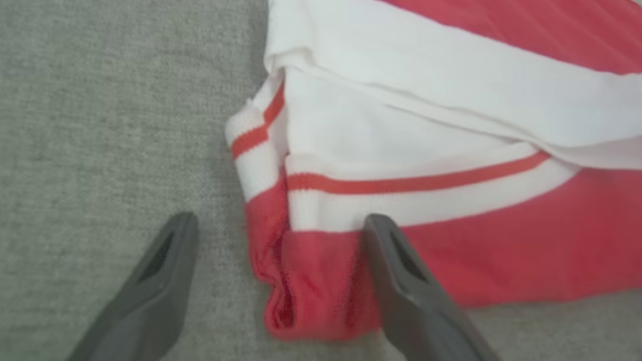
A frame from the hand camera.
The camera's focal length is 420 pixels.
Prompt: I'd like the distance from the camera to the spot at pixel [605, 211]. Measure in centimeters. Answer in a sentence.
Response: Seen from the camera, the spot at pixel [605, 211] lies at a depth of 15.8 cm.

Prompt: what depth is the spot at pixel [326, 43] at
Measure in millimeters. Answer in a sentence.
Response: In this image, the depth of the spot at pixel [326, 43] is roughly 143 mm.

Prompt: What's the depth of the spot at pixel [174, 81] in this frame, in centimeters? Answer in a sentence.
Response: In this image, the depth of the spot at pixel [174, 81] is roughly 11.6 cm.

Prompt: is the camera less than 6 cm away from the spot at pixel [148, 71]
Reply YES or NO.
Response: NO

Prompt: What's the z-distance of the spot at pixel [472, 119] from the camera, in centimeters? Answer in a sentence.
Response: Along the camera's viewing axis, the spot at pixel [472, 119] is 15.3 cm out.

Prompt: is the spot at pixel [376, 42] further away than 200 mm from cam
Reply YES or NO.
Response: NO

